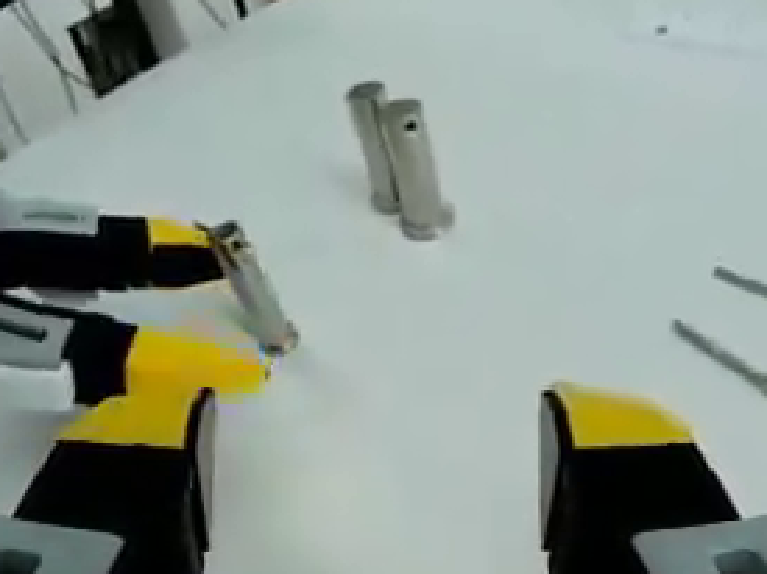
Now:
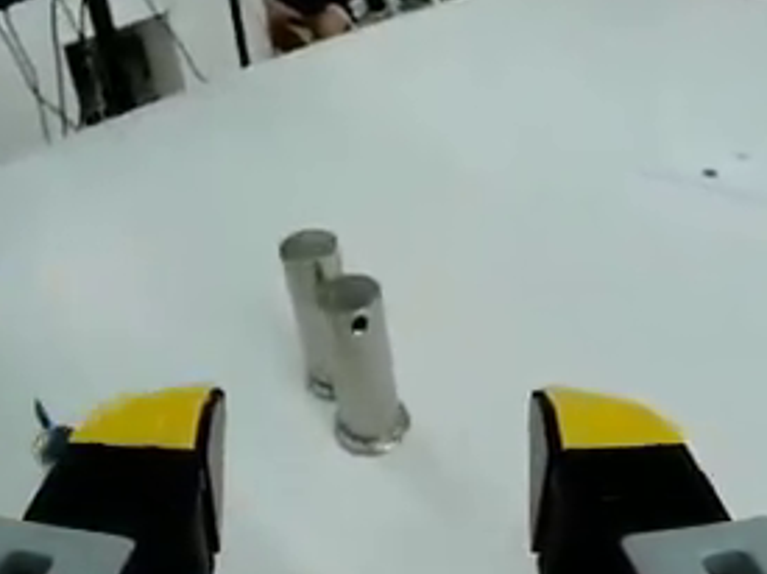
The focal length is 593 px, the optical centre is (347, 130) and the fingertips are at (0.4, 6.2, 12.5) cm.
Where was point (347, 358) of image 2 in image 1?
[403, 159]
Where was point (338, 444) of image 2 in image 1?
[400, 233]
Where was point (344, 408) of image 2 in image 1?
[403, 206]
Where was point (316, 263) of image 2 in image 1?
[372, 100]
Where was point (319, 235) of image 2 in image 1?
[371, 84]
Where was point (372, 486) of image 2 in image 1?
[431, 260]
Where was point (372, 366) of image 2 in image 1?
[421, 167]
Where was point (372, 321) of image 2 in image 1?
[419, 127]
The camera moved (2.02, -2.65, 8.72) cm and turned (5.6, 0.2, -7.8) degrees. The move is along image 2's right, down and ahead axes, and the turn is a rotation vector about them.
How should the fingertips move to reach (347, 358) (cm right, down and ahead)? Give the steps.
Same point in image 1: (403, 159)
Lens distortion: too large to triangulate
Estimated depth: about 16.3 cm
Right of the camera: about 0.0 cm
Down from the camera: about 6.6 cm
From the fingertips = (right, down, depth) - fingertips = (0.0, 6.6, 16.3) - (0.4, 6.2, 12.5) = (-0.4, 0.4, 3.8) cm
If I closed now, would that point be between the fingertips? no
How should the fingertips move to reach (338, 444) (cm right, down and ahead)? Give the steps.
Same point in image 1: (400, 233)
Lens distortion: too large to triangulate
Estimated depth: about 18.4 cm
Right of the camera: about -0.3 cm
Down from the camera: about 10.8 cm
From the fingertips = (right, down, depth) - fingertips = (-0.3, 10.8, 18.4) - (0.4, 6.2, 12.5) = (-0.7, 4.6, 5.9) cm
If I closed now, would that point be between the fingertips? no
